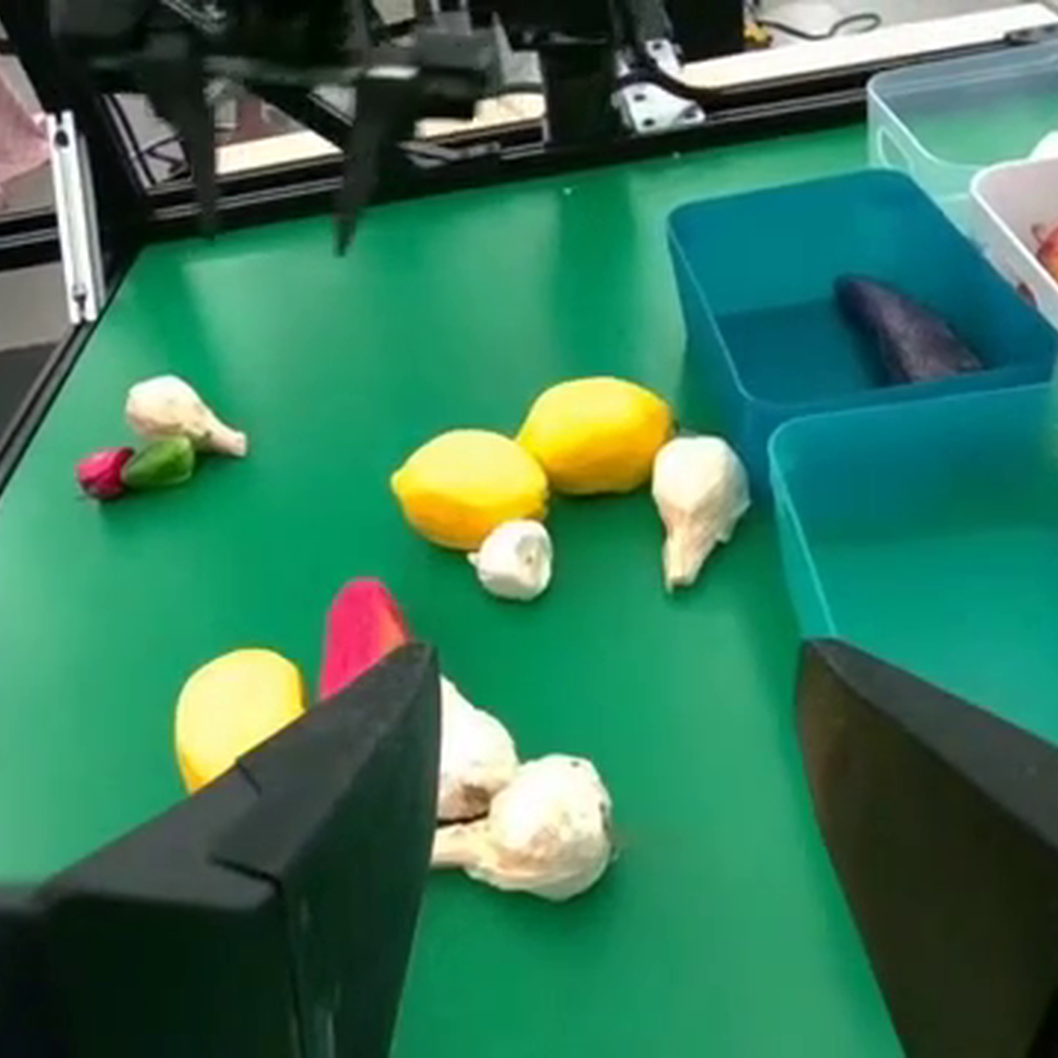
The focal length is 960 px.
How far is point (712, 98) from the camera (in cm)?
73.9
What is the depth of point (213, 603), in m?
0.437
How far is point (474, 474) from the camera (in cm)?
40.9
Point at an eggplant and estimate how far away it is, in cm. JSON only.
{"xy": [921, 354], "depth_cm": 43.3}
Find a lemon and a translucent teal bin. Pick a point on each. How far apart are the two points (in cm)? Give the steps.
Lemon: pixel (471, 480), depth: about 40.7 cm
Translucent teal bin: pixel (1006, 548), depth: about 37.9 cm
Difference in the image plane: about 21.7 cm
Depth difference = 40.7 - 37.9 = 2.8 cm
Distance = sqrt(difference in the image plane^2 + depth difference^2) = sqrt(21.7^2 + 2.8^2) = 21.9 cm
